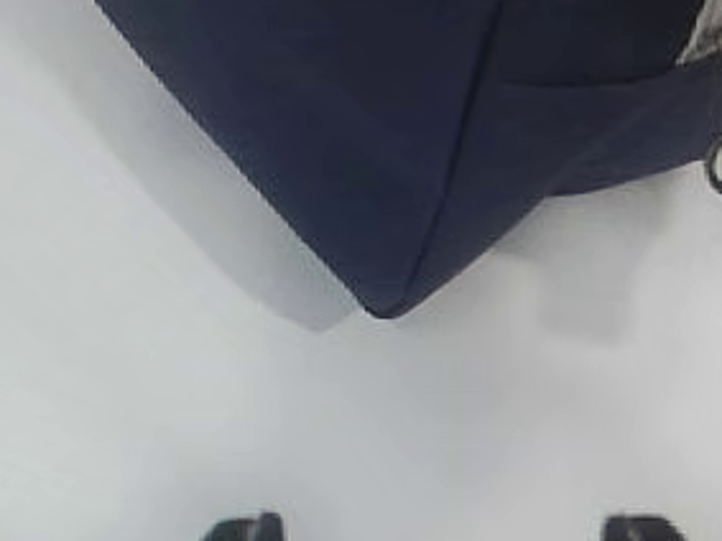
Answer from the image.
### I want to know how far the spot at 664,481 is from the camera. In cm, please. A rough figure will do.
35 centimetres or so.

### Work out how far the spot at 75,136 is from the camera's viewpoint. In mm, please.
The camera is 423 millimetres from the spot at 75,136.

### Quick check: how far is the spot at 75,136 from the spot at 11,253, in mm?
Approximately 47 millimetres.

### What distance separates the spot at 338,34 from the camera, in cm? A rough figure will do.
27 centimetres from the camera.

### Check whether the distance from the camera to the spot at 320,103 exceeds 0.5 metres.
No

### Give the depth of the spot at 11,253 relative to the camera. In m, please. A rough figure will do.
Roughly 0.40 metres from the viewpoint.

